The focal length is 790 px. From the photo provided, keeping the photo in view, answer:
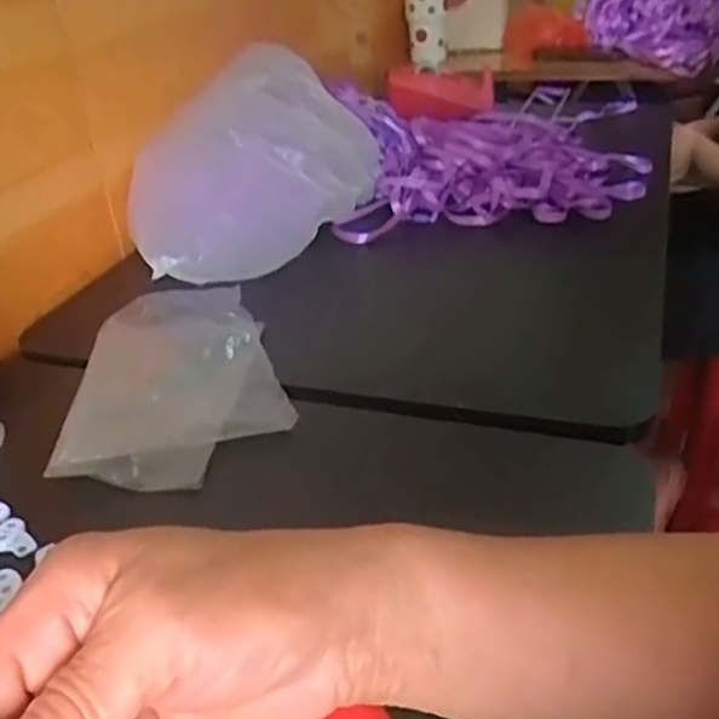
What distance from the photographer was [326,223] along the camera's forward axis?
2.516 ft

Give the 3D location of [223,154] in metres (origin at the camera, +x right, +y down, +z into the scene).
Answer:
(-0.118, -0.177, 0.686)

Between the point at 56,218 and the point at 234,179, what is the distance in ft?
0.547

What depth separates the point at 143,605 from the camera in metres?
0.202

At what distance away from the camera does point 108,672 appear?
0.198 meters

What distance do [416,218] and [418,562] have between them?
59.5 centimetres

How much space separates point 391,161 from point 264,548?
67.0cm

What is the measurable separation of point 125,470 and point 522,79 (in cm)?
133.1

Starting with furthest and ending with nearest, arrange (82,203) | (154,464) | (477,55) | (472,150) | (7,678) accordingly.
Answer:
(477,55) → (472,150) → (82,203) → (154,464) → (7,678)

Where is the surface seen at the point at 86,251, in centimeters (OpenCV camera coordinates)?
(-25.8, -10.2, 74.7)

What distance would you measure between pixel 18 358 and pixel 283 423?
0.262 meters

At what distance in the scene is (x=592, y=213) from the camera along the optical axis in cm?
77.5

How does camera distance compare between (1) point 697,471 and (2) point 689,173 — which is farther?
(1) point 697,471

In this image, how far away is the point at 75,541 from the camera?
0.221 meters

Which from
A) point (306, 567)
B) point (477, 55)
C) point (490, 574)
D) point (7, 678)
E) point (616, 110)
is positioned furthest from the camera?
point (477, 55)

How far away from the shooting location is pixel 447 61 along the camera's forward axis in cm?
153.3

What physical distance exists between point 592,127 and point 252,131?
58.2 cm

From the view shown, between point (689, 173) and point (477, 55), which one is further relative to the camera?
point (477, 55)

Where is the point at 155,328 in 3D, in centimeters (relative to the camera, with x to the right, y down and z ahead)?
(-15.5, -2.3, 60.1)

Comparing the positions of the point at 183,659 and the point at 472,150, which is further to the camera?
the point at 472,150

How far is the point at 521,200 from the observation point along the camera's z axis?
0.789 m

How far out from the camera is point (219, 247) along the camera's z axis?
67.1 cm

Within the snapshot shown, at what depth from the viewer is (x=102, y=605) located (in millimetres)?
209
